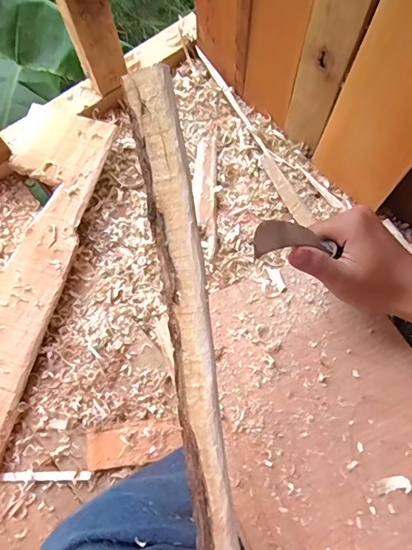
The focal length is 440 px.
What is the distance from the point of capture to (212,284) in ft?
1.93

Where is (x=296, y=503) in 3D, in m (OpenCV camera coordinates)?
(0.064, 0.162, 0.315)

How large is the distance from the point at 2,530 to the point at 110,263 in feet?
1.10

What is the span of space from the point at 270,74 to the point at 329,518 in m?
0.51

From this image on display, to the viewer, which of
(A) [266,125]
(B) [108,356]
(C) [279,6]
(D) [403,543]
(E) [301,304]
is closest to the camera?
(D) [403,543]

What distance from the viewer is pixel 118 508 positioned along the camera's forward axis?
317 millimetres

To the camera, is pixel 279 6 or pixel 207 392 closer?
pixel 207 392

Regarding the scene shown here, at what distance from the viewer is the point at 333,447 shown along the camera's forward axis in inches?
13.29

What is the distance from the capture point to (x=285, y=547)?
0.30m

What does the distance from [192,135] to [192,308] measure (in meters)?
0.46

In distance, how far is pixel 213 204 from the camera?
0.61m

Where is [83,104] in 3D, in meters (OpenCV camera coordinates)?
(-0.178, -0.248, 0.640)

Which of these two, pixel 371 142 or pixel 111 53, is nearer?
pixel 371 142

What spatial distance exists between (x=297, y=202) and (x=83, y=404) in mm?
380

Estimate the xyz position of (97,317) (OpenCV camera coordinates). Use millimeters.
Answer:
(-140, 55, 573)

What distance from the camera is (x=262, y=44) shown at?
0.55 meters

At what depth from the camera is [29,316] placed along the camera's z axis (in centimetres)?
55.3

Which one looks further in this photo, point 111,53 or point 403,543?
point 111,53

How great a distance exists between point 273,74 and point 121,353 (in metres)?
0.41

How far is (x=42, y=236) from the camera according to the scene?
0.57m

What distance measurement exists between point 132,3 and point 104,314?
2538mm

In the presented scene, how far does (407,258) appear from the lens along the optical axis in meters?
0.34

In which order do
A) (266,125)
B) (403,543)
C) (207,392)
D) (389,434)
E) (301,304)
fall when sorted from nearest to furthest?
(207,392), (403,543), (389,434), (301,304), (266,125)
